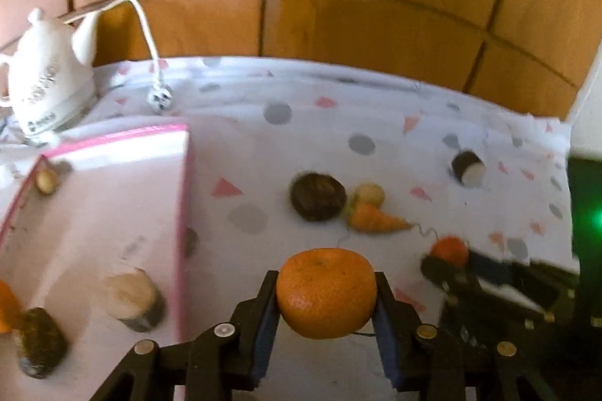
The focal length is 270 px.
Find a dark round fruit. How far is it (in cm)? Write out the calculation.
Position in the image: (317, 198)
Opposite edges: (290, 197), (346, 197)
Size in the image = 346 − 290 = 56 px
Actual size ≈ 4.3 cm
Depth = focal length × actual size / size in the image = 270 × 4.3 / 56 = 20.7 cm
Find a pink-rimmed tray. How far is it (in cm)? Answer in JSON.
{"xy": [114, 215], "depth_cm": 17.0}
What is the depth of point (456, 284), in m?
0.14
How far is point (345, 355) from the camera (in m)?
0.14
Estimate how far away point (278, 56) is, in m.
0.39
